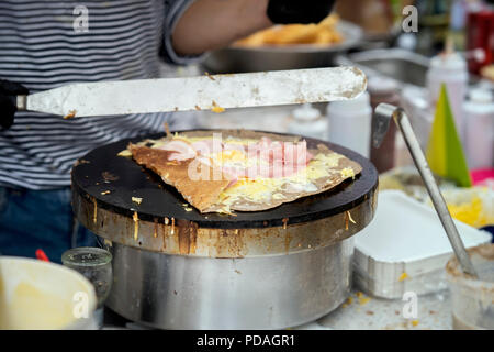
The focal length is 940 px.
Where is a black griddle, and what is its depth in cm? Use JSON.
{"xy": [173, 205], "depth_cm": 111.4}
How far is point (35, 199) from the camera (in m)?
1.466
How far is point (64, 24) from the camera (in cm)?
144.0
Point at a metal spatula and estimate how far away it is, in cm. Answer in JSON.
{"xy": [198, 94], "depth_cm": 113.9}
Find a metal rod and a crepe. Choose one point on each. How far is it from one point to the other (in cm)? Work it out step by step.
Metal rod: at (430, 185), depth ≈ 109.3 cm
Crepe: at (236, 165), depth ≈ 122.3 cm
Gap across the image ≈ 22.9 cm
Depth gap = 122.3 - 109.3 = 13.0 cm
Distance = √(gap across the image² + depth gap²) = √(22.9² + 13.0²) = 26.3 cm
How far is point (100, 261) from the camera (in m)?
1.066
